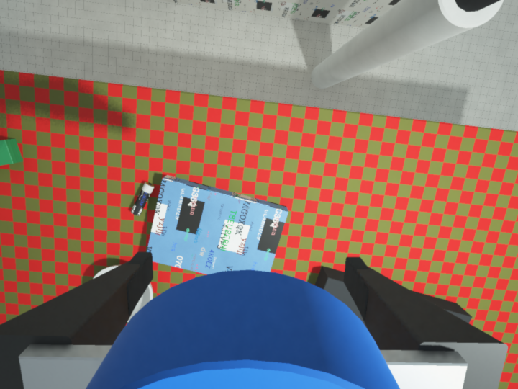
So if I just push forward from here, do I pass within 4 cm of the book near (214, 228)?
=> no
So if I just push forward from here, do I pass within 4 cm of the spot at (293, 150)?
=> no
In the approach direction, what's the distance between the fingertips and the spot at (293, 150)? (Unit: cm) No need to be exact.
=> 31 cm
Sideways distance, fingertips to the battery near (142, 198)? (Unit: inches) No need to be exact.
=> left: 6 in
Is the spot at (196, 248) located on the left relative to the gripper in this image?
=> yes
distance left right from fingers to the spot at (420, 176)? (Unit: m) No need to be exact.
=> right: 0.25 m
